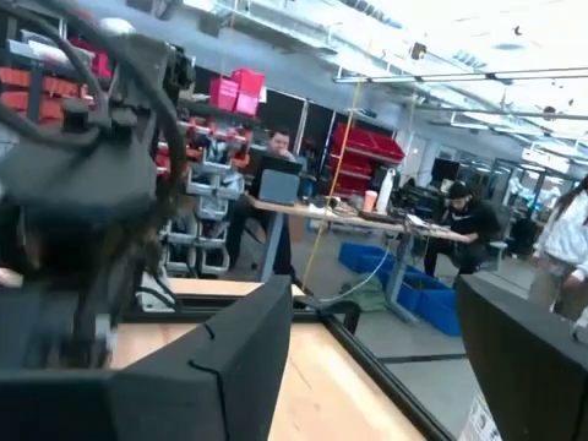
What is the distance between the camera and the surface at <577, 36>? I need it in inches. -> Approx. 145.6 inches
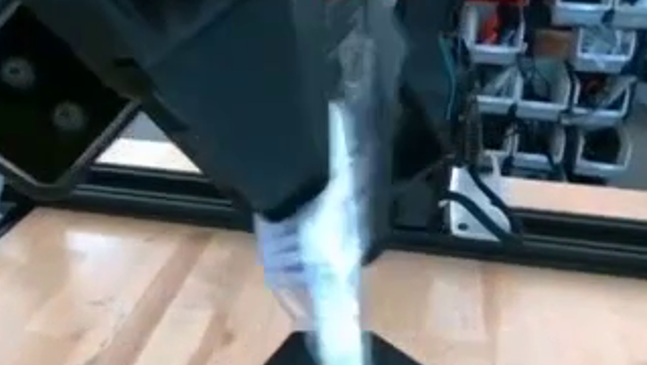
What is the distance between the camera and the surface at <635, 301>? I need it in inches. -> Approx. 20.9 inches
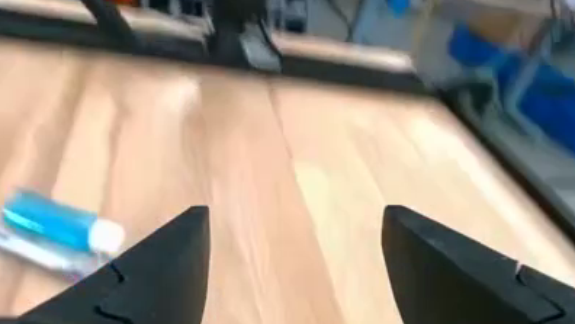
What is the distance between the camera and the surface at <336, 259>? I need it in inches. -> Approx. 16.6 inches
